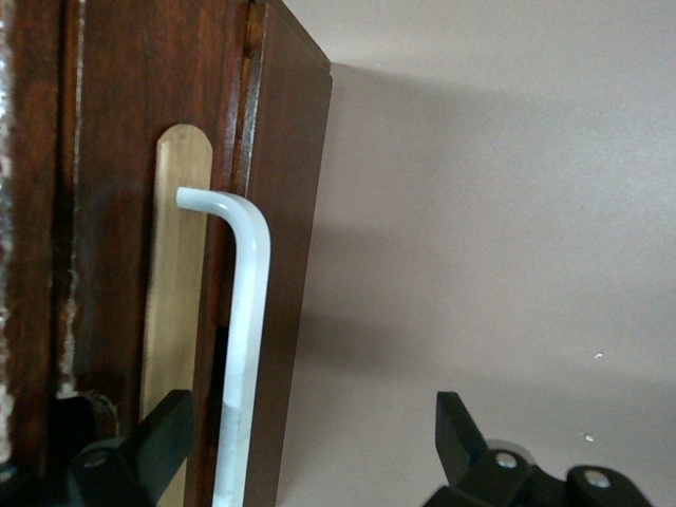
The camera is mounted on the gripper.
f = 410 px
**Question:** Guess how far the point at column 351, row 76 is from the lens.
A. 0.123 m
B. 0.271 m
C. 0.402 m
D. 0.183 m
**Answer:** B.

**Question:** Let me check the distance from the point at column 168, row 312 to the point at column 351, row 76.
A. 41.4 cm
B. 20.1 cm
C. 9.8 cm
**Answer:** B.

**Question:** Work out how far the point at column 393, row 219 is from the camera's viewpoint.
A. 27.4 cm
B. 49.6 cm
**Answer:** A.

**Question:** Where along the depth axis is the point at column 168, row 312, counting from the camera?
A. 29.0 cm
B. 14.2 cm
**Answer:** B.

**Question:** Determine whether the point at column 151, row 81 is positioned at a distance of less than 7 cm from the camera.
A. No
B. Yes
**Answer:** A.

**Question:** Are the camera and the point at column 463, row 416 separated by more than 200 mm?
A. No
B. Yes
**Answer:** A.

